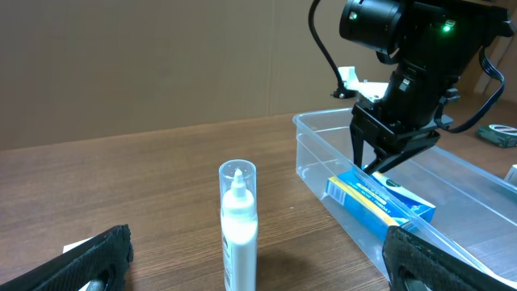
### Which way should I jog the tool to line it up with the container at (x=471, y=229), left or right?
right

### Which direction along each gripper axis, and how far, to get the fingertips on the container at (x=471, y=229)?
right by 25.0 cm / down by 15.1 cm / forward by 16.1 cm

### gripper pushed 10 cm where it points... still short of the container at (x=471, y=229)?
yes

